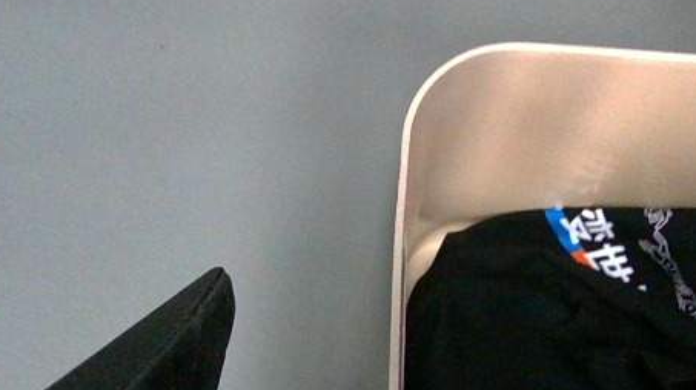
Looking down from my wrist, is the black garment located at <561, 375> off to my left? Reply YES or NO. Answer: NO
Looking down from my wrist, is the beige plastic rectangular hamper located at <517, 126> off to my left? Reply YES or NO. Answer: NO
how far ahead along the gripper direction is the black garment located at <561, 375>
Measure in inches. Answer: Approximately 7.7 in.
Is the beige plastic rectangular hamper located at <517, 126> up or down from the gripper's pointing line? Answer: It's down in the gripper's frame.
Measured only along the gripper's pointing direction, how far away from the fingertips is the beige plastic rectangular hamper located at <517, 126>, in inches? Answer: Around 9.1 in forward.
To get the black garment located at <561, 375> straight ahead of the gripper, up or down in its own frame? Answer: Go down.
